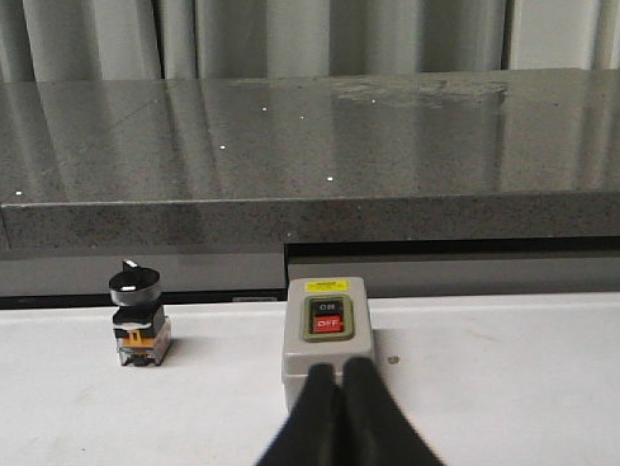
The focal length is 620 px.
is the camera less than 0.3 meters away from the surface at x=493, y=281 no
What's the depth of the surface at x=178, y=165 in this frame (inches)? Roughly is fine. roughly 23 inches
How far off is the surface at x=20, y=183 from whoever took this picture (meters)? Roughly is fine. roughly 0.56 meters
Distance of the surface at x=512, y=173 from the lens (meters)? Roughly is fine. roughly 0.54 meters
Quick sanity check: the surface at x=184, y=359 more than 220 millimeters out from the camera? yes
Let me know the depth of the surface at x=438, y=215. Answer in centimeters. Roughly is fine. roughly 49 centimeters
